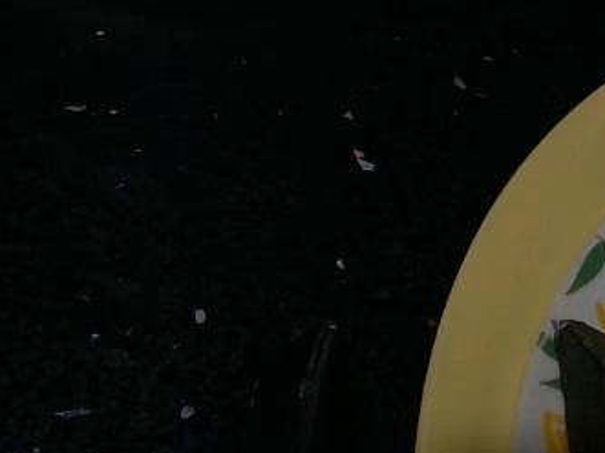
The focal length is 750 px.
For this image, determine the depth of point <225, 88>. -> 159 millimetres
How do point <41, 280> and point <393, 172> compare, which is closer to the camera? -> point <41, 280>
How far does point <399, 289> lie from the point of view of this shot? -> 129 millimetres
